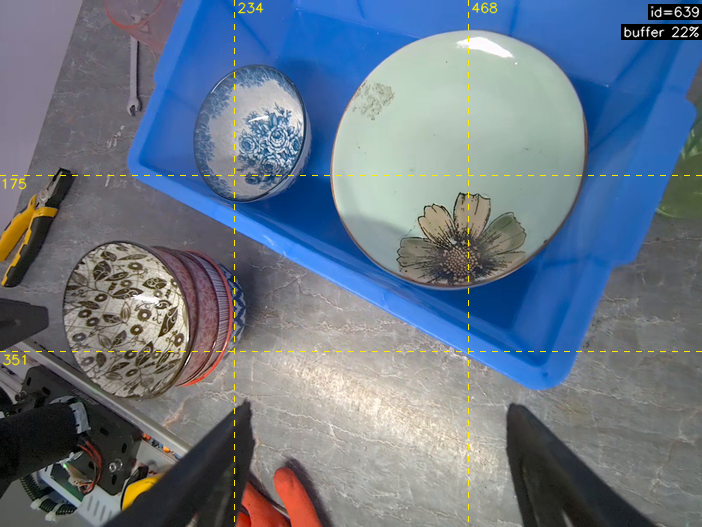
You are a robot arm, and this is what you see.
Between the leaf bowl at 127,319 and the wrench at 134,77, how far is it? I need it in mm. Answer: Just about 320mm.
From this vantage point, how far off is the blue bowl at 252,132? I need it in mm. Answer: The camera is 317mm from the blue bowl at 252,132.
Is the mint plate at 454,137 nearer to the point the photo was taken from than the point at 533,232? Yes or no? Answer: No.
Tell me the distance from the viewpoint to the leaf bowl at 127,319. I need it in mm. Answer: Its depth is about 300mm.
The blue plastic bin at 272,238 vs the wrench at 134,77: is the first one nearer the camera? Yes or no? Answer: Yes.
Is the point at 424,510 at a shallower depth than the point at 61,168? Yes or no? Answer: Yes.
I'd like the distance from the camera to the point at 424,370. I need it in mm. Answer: Close to 269mm.
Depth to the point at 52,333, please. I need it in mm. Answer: 446mm from the camera.
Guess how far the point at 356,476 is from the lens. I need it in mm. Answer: I'd say 286mm.
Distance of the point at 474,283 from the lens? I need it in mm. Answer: I'd estimate 212mm.
